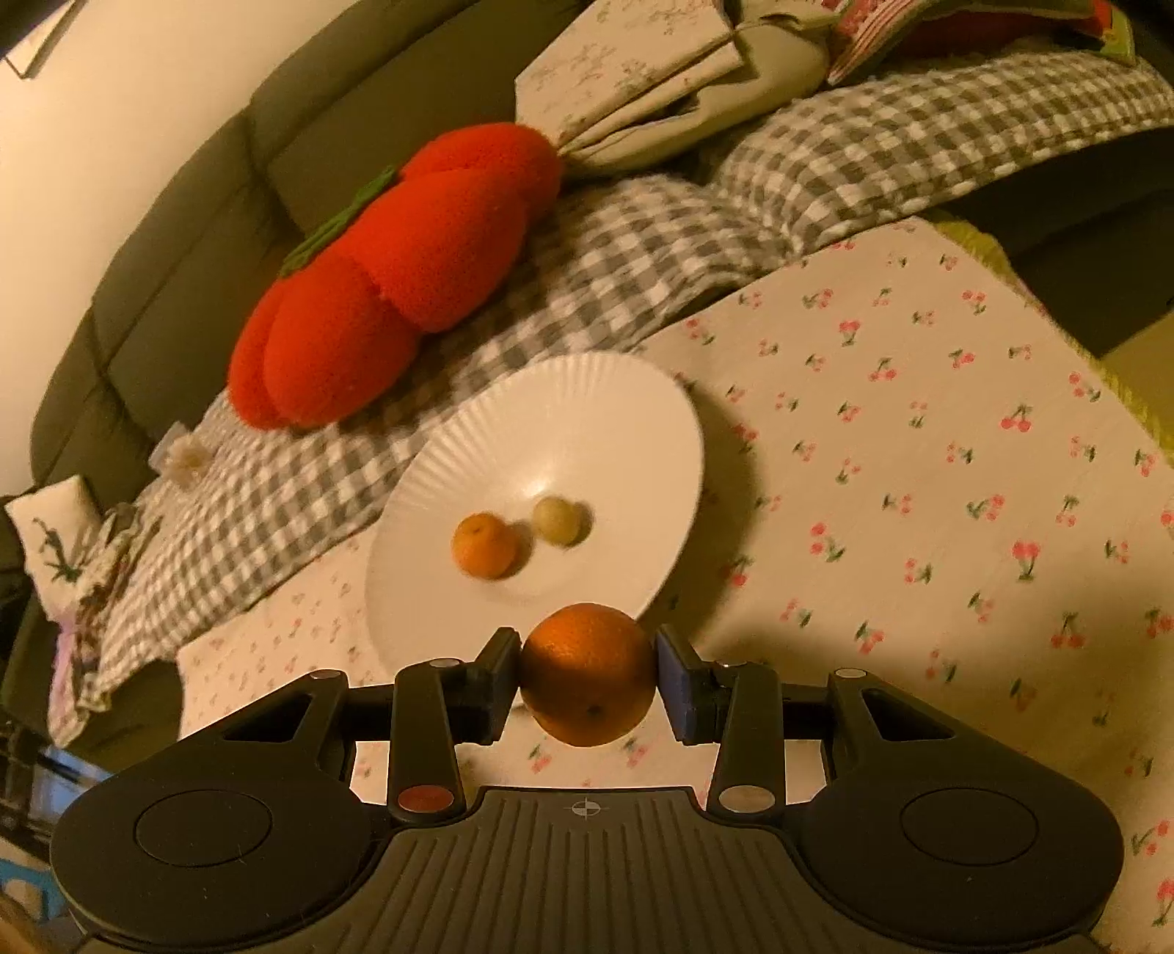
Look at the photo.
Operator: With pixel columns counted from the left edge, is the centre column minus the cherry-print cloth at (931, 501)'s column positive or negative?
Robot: Negative
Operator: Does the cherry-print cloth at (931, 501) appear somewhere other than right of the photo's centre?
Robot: No
